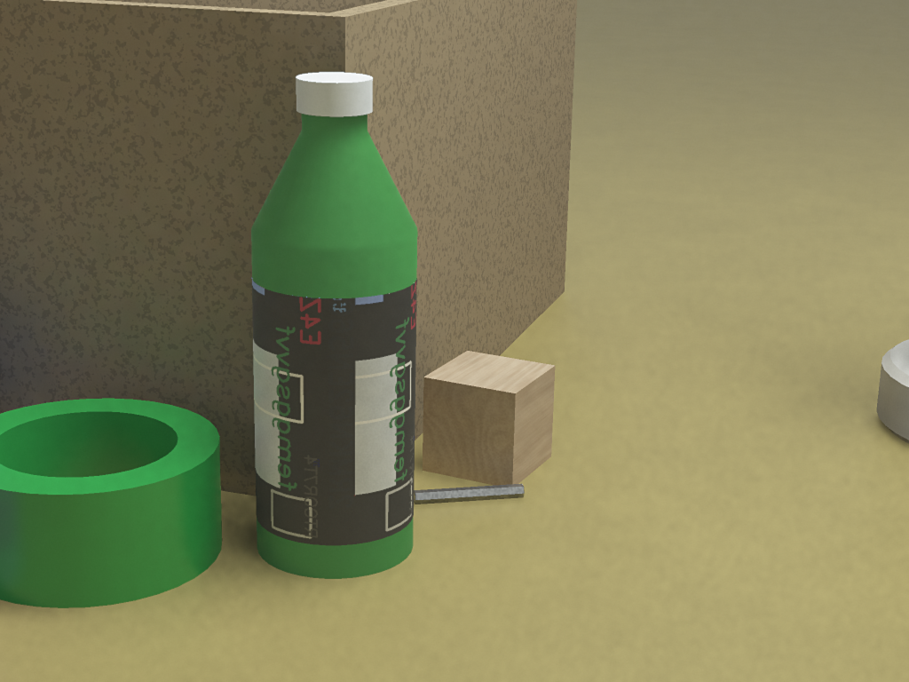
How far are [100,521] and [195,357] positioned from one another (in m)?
0.125

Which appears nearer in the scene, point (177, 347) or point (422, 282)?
point (177, 347)

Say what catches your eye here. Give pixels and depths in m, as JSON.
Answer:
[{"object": "block", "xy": [487, 418], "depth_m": 0.728}]

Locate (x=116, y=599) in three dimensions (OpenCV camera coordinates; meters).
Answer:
(-0.133, 0.102, 0.611)

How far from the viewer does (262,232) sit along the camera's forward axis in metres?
0.610

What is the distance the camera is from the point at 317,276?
0.599 meters

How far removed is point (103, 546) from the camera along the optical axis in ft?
1.978

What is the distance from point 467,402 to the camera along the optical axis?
730 millimetres

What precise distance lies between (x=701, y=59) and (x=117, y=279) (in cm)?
175.2

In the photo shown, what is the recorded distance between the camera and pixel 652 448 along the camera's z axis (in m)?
0.787

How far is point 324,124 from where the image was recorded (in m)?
0.602

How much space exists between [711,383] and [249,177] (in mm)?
332

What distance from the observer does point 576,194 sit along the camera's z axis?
1.380 m

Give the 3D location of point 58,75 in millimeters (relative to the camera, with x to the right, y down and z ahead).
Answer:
(-176, -118, 689)

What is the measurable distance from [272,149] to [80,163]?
95 millimetres

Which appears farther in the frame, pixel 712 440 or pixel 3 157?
pixel 712 440

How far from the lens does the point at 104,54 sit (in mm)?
679

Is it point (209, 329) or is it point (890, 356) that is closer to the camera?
point (209, 329)
